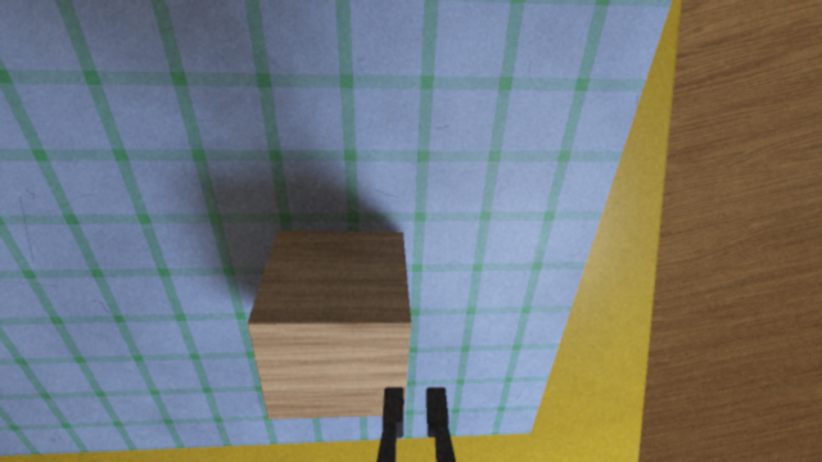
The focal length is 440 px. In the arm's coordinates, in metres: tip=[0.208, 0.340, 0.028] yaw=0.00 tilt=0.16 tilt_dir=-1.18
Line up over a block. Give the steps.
Block: at (332, 324)
Where the gripper would land: (403, 249)
Gap right in the image ≈ -0.029 m
Gap up in the image ≈ 0.012 m (measured parallel to the ground, though from here the point appears below the landing spot)
Image right, in the arm's axes = (cos(yaw), sin(yaw)) = (cos(0.00), sin(0.00)) = (1.000, 0.000)
Image up, in the arm's axes = (-sin(yaw), cos(yaw)) = (0.000, 1.000)
Move = gap right * image right + gap up * image up = -0.029 * (1.000, 0.000) + 0.012 * (0.000, 1.000) = (-0.029, 0.012) m
New position = tip + move = (0.208, 0.340) + (-0.029, 0.012) = (0.179, 0.352) m
Length of the move = sqrt((-0.029)^2 + 0.012^2) = 0.031 m
Lined up to begin with (within 0.02 m)? 0.031 >= 0.02, so no
